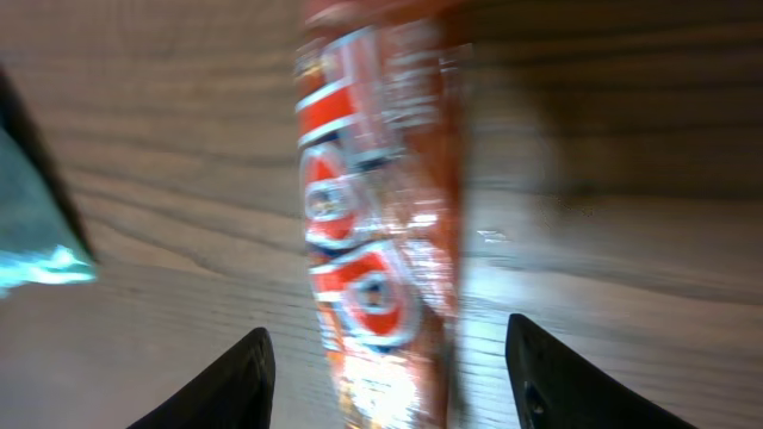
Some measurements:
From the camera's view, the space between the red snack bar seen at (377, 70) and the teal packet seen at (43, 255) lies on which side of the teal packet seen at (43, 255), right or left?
right
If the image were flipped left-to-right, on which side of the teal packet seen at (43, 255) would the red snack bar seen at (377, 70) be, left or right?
left
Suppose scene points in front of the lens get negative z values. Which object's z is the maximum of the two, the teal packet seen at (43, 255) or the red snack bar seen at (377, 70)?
the red snack bar
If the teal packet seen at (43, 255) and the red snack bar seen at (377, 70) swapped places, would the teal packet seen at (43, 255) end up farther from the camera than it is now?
no
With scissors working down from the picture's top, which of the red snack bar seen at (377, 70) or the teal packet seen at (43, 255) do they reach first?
the red snack bar
